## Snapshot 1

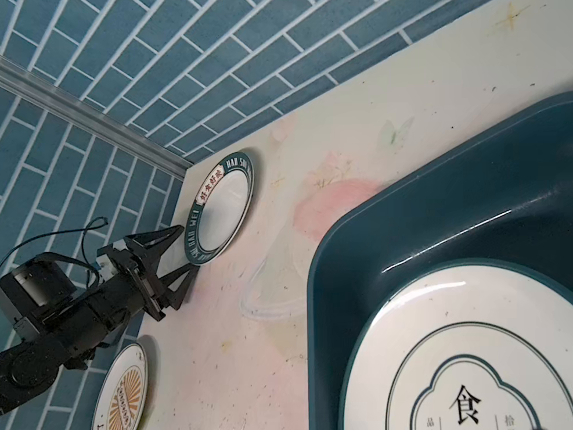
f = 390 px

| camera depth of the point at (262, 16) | 51.3 cm |
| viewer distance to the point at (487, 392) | 21.5 cm |
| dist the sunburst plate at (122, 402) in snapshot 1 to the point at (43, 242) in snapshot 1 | 29.0 cm |
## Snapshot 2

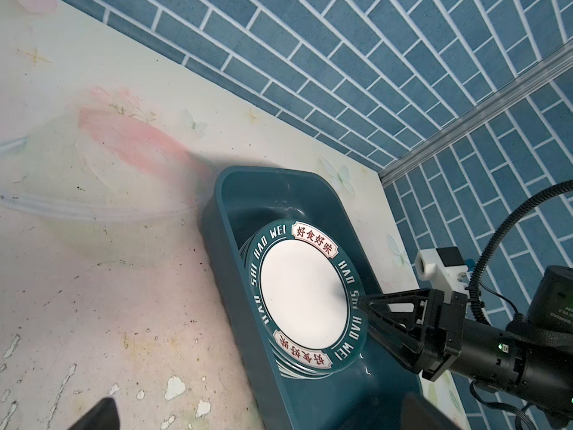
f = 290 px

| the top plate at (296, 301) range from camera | 34.5 cm |
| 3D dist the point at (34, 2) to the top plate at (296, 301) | 46.9 cm |
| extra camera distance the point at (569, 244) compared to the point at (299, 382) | 26.5 cm |
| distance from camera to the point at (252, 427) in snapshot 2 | 29.1 cm |
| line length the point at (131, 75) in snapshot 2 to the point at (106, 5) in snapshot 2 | 11.2 cm |
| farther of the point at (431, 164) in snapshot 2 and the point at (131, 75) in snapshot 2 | the point at (431, 164) in snapshot 2 |
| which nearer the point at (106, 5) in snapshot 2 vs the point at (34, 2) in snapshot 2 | the point at (34, 2) in snapshot 2 |
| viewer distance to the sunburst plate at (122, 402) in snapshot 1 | 66.5 cm |
